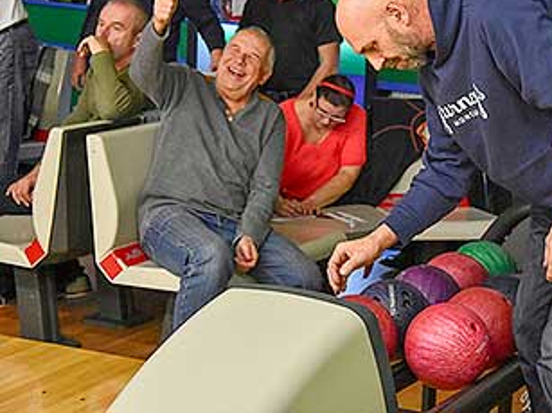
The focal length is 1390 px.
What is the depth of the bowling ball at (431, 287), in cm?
319.5
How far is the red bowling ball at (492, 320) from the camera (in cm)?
298.8
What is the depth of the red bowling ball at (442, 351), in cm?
289.1
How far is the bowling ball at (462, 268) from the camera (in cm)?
333.8
